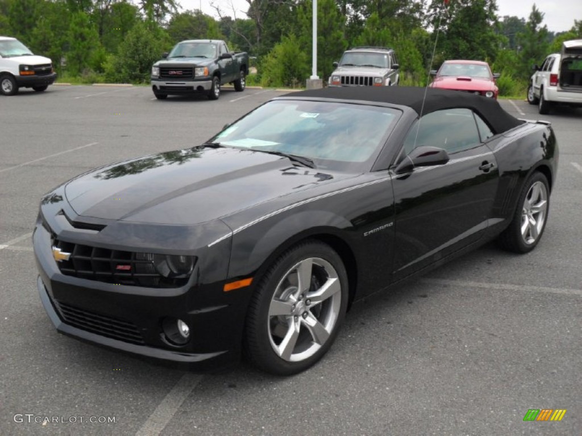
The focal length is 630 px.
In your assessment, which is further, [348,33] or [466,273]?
[348,33]

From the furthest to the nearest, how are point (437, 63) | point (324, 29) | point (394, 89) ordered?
1. point (437, 63)
2. point (324, 29)
3. point (394, 89)

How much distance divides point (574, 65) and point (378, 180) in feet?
48.2

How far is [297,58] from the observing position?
2736cm

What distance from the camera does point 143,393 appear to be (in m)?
3.26

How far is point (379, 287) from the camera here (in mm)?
3943

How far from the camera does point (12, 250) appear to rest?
5551mm

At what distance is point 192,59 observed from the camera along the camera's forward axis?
2050 centimetres

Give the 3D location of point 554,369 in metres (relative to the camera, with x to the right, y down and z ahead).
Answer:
(1.47, 0.85, 3.55)

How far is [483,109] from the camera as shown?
5.14 metres

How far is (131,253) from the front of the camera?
10.0 feet

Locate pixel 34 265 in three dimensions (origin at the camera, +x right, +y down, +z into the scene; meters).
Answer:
(-2.08, 0.39, 5.15)

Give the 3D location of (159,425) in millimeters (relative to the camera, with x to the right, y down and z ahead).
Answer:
(-619, 977, 2982)

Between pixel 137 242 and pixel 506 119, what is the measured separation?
3.61 metres

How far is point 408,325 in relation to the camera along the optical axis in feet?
13.4

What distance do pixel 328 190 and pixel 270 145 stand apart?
37.7 inches

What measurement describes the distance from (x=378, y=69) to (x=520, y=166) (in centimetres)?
1524

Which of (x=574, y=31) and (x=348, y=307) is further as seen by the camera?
(x=574, y=31)

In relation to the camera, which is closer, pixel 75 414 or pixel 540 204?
pixel 75 414

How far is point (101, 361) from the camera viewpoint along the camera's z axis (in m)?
3.56

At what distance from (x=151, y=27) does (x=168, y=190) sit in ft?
125

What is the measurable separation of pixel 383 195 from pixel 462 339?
1016 millimetres

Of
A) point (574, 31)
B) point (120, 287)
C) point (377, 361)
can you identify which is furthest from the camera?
point (574, 31)
